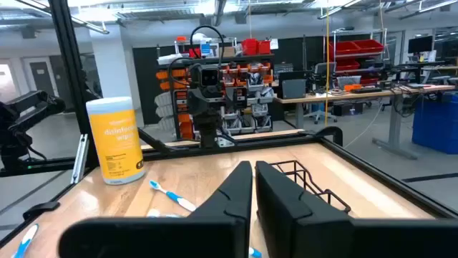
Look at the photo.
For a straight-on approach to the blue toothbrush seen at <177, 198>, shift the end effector 12.3 cm to the left and 24.8 cm down.
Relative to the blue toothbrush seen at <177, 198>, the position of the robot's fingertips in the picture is higher.
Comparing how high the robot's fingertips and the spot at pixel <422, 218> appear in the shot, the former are higher.
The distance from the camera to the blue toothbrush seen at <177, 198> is 48.5 cm.
